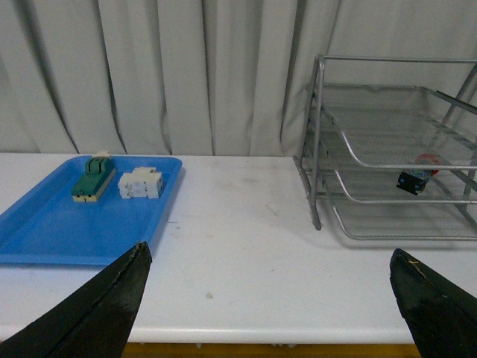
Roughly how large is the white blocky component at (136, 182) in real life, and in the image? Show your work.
True size ≈ 8.4 cm
Endpoints: (118, 183), (162, 182)
Apparent size = sqrt((162 - 118)^2 + (183 - 182)^2) = 44 px
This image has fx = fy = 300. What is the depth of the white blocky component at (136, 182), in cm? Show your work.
Depth = focal length * true size / apparent size = 300 * 8.4 / 44 = 57.3 cm
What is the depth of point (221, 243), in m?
0.49
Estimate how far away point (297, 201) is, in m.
0.60
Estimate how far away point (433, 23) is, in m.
0.58
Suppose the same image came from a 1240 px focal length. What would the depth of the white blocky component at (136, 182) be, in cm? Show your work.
Depth = focal length * true size / apparent size = 1240 * 8.4 / 44 = 236.7 cm
